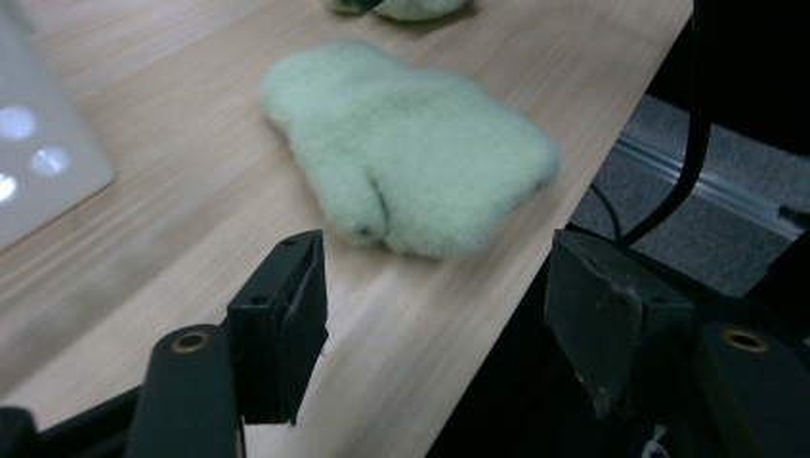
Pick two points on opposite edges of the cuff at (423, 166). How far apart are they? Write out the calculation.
Actual size ≈ 10.8 cm
Edges: (264, 112), (522, 200)
Size in pixels = √((522 − 264)² + (200 − 112)²) = 273 px
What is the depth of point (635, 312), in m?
0.07
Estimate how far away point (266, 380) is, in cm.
6.8
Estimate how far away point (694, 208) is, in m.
1.09
